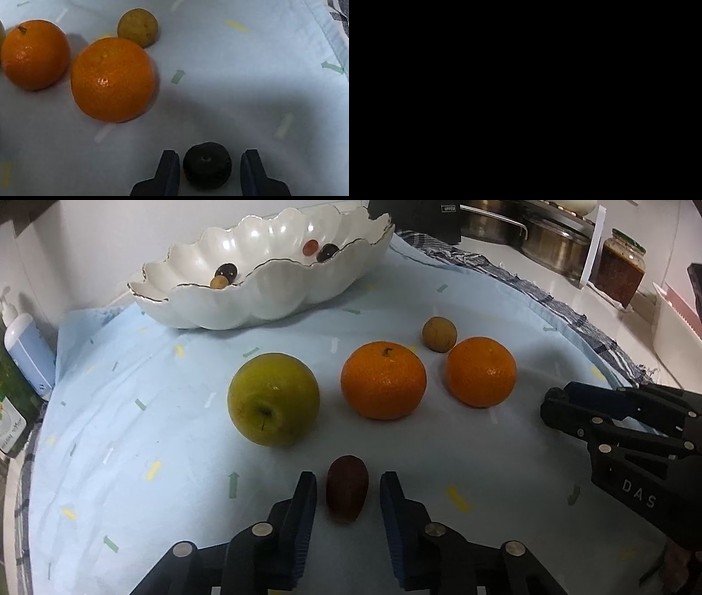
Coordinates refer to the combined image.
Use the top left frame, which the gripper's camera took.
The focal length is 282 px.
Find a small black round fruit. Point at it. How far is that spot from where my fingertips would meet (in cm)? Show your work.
Where the fingertips would meet: at (212, 159), depth ~ 12.9 cm
Small black round fruit: at (208, 162), depth ~ 11.6 cm
Ahead = object depth - fingertip depth = 11.6 - 12.9 = -1.3 cm
Right of the fingertips ~ -0.2 cm
Down from the fingertips ~ -0.2 cm
Distance = sqrt(ahead**2 + right**2 + down**2) = sqrt((-1.3)**2 + (-0.2)**2 + (-0.2)**2) = 1.3 cm
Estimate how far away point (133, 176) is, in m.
0.121
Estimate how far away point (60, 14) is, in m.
0.199
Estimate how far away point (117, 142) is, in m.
0.132
